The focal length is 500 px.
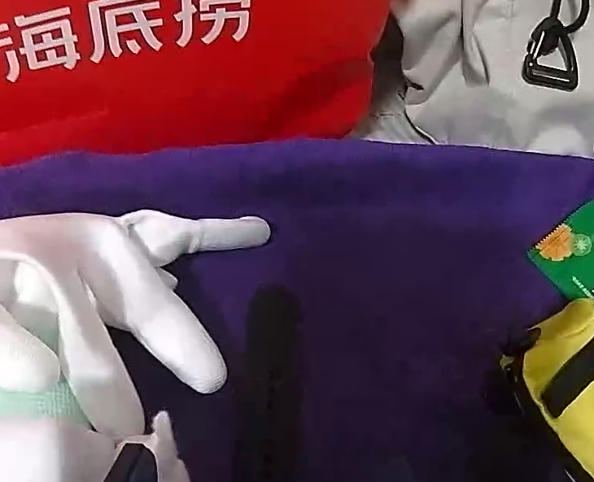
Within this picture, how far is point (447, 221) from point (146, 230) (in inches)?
5.58

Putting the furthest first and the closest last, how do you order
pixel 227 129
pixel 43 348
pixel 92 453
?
pixel 227 129
pixel 43 348
pixel 92 453

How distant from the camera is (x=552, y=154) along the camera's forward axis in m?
0.247

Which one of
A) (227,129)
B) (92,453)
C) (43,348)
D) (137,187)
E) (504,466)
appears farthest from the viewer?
(227,129)

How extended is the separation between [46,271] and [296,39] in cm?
13.2

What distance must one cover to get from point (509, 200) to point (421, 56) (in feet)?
0.297

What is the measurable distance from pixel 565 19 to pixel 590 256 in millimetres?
126

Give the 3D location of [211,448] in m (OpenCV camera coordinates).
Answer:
(-0.029, 0.070, 0.158)

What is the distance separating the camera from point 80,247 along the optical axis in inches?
6.35

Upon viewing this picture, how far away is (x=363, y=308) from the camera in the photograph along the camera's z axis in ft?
0.668

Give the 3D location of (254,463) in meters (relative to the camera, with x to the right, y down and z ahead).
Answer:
(-0.014, 0.075, 0.156)

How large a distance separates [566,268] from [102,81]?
229mm

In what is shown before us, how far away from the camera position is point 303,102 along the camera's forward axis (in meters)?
0.223

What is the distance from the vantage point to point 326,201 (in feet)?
0.734

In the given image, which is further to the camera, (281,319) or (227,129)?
(227,129)

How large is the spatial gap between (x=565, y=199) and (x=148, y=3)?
222 mm

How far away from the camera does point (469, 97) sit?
25.0cm

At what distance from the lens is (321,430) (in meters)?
0.168

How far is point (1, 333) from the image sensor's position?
0.429ft

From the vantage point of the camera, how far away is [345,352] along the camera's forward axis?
190mm

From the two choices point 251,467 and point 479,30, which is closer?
point 251,467

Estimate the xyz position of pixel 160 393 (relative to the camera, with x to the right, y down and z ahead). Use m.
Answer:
(-0.048, 0.053, 0.165)
